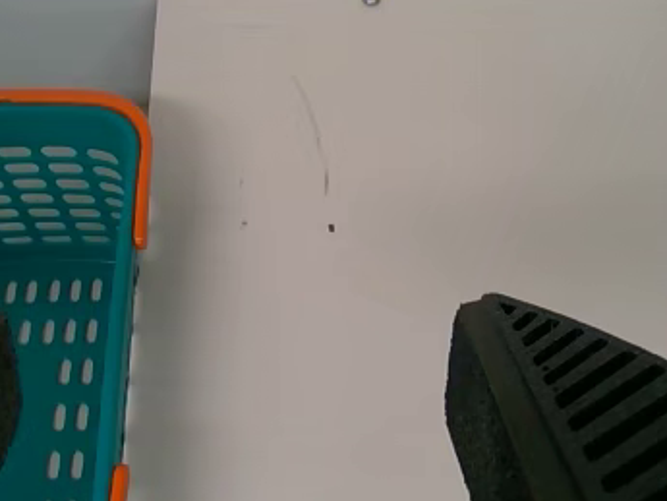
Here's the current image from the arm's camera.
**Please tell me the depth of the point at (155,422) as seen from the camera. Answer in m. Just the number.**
0.44

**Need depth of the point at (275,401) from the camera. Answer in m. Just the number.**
0.44

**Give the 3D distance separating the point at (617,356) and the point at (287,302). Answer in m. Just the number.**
0.38

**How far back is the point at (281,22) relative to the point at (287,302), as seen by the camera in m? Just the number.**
0.11

